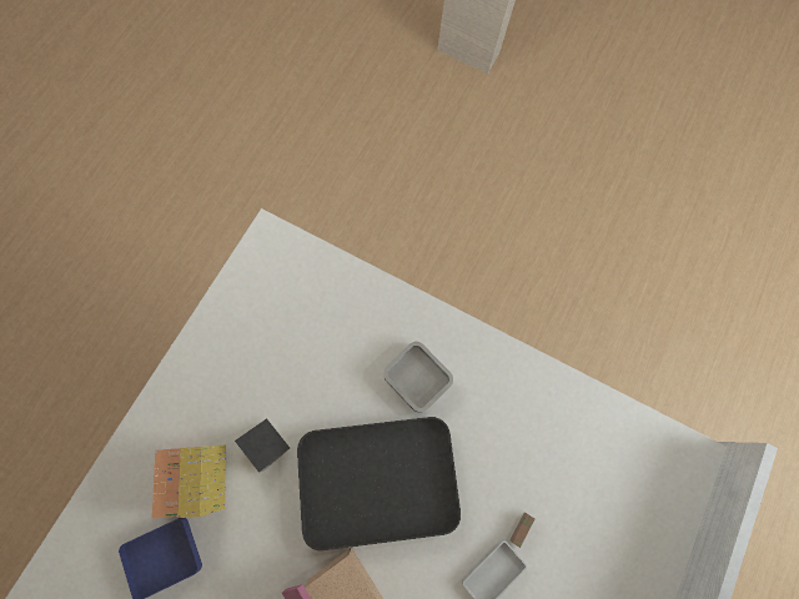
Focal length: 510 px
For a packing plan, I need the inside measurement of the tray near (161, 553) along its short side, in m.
0.100
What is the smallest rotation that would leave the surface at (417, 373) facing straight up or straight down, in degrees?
0
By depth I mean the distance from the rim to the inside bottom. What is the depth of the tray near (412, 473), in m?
0.025
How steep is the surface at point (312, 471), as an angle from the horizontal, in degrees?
0
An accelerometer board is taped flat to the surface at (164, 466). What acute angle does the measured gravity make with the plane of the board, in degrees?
90
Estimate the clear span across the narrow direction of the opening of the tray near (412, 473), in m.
0.210
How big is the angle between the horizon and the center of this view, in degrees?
75
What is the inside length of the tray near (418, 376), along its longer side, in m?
0.102
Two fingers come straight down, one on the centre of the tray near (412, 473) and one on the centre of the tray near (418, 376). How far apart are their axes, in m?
0.215
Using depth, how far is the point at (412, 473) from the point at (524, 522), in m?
0.230
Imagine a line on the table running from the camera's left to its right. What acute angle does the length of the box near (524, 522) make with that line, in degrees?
58
